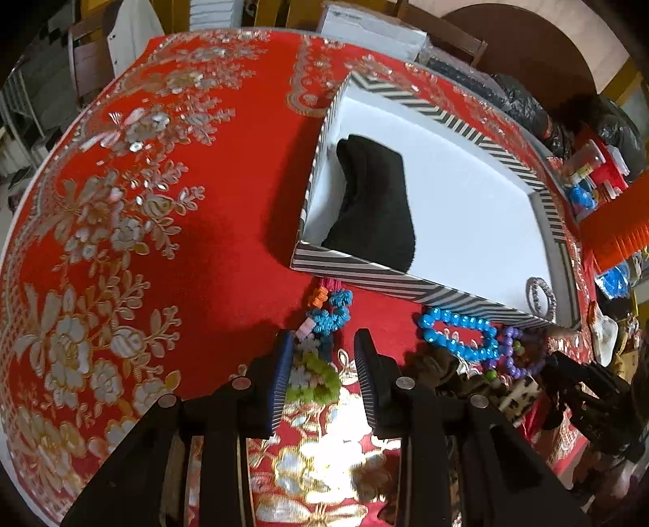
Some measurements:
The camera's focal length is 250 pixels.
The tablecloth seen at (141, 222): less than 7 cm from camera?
no
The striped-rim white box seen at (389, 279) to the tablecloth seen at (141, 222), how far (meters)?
0.165 m
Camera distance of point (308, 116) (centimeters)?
21.1 cm
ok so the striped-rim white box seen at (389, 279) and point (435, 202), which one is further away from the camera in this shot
point (435, 202)
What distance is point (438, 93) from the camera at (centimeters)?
33.8 cm
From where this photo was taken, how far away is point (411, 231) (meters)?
0.149 m
